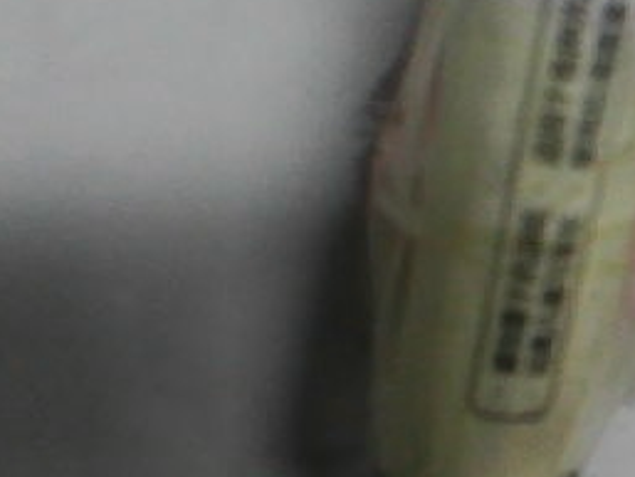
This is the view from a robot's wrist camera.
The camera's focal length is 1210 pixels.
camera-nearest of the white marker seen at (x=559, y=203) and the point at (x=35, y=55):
the white marker seen at (x=559, y=203)
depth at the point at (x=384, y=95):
103 millimetres
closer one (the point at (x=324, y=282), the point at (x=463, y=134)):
the point at (x=463, y=134)
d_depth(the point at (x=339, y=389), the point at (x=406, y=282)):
25 millimetres
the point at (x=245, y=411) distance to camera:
117 millimetres
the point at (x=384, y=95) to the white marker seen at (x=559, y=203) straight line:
27 millimetres
